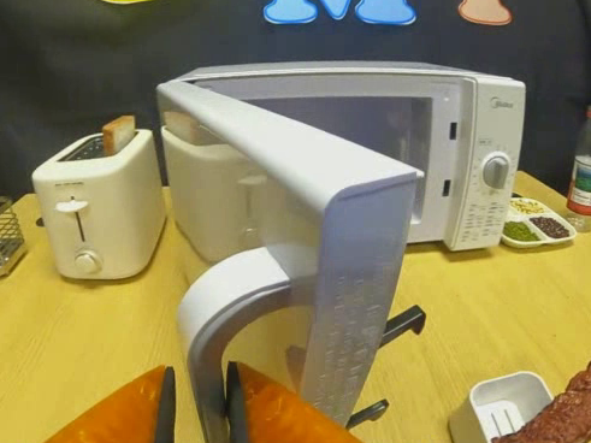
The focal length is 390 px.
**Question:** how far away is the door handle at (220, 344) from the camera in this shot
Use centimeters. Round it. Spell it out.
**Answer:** Twelve centimetres.

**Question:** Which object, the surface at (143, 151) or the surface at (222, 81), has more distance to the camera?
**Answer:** The surface at (143, 151).

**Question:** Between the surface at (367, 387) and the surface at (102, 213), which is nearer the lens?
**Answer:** The surface at (367, 387).

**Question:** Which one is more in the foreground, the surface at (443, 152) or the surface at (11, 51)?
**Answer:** The surface at (443, 152).

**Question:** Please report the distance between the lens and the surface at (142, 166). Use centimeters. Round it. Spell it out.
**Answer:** Forty-seven centimetres.

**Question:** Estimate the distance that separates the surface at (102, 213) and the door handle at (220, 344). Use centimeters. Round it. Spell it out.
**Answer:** Thirty-five centimetres.

